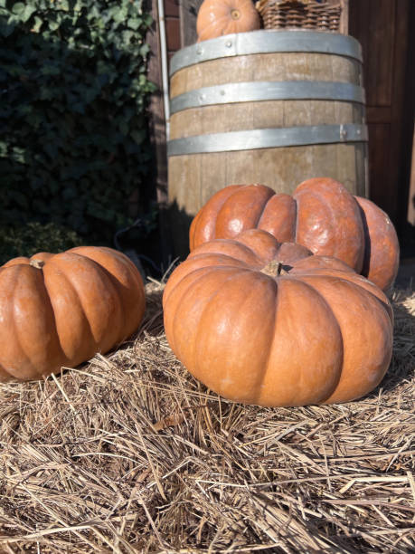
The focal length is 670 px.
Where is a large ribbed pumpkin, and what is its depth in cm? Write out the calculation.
Location: (277, 323)
Opposite edges: (165, 294), (391, 352)
Apparent span = sqrt((391 - 165)^2 + (352 - 294)^2) = 233 px
Actual span: about 44.0 cm
Depth = focal length * actual span / apparent span = 670 * 44.0 / 233 = 126.5 cm
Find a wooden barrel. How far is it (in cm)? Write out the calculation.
Location: (265, 115)
Opposite edges: (167, 151), (361, 81)
Apparent span = sqrt((361 - 167)^2 + (151 - 81)^2) = 206 px
Actual span: about 58.1 cm
Depth = focal length * actual span / apparent span = 670 * 58.1 / 206 = 189.0 cm
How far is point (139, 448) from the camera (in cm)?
121.1
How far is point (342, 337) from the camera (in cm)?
125.8
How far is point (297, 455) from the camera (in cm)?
119.3
